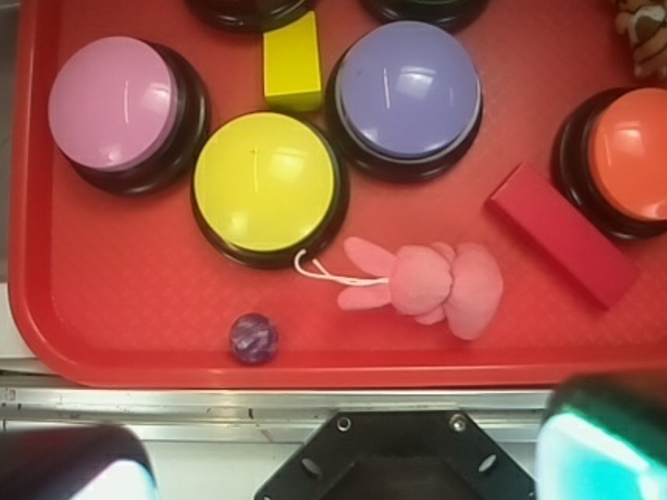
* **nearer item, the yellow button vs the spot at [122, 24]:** The yellow button
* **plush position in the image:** [426, 284]
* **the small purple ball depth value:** 26.6 centimetres
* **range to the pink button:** 25.6 centimetres
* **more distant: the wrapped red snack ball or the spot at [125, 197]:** Not found
